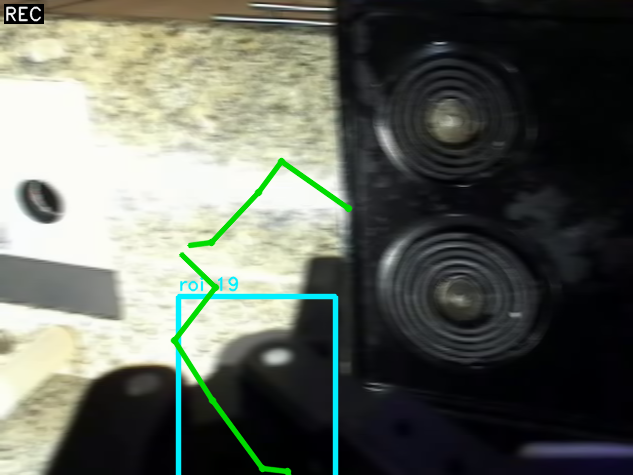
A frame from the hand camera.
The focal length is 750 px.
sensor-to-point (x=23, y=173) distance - 134 centimeters.
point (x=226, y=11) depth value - 101 centimeters.
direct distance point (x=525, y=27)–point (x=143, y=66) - 50 centimeters.
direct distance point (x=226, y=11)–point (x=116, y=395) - 96 centimeters.
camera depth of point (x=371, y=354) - 101 centimeters.
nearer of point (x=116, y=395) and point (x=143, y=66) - Point (x=116, y=395).
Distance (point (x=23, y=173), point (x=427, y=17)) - 83 centimeters.
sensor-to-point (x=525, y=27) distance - 76 centimeters.
